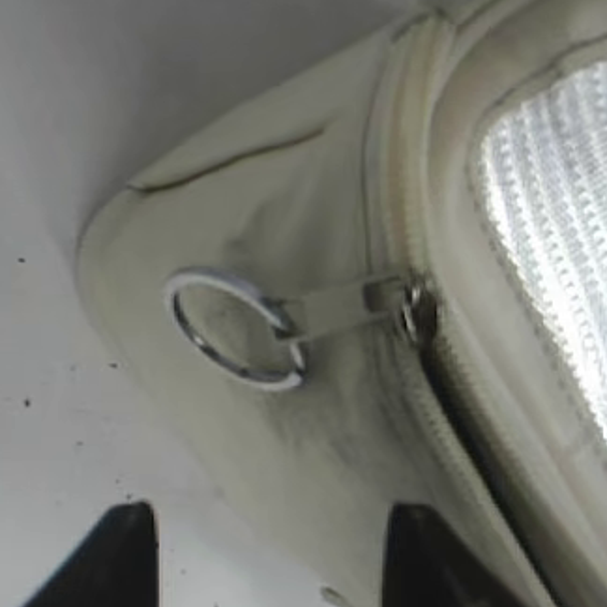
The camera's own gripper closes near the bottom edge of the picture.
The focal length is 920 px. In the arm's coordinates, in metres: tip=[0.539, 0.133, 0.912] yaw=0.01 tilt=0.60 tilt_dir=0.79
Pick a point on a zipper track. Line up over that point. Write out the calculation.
Zipper track: pixel (448, 384)
Spot straight below the gripper: (23, 469)
Gap right in the image ≈ 0.035 m
Gap up in the image ≈ 0.028 m
Image right, in the arm's axes = (cos(yaw), sin(yaw)) = (cos(0.01), sin(0.01)) = (1.000, 0.010)
Image up, in the arm's axes = (-sin(yaw), cos(yaw)) = (-0.010, 1.000)
Move = gap right × image right + gap up × image up = 0.035 × (1.000, 0.010) + 0.028 × (-0.010, 1.000) = (0.035, 0.028) m
Target = tip + move = (0.539, 0.133) + (0.035, 0.028) = (0.574, 0.161) m
Length of the move = √(0.035² + 0.028²) = 0.045 m
Lined up before the move (within 0.02 m)? 0.045 ≥ 0.02, so no
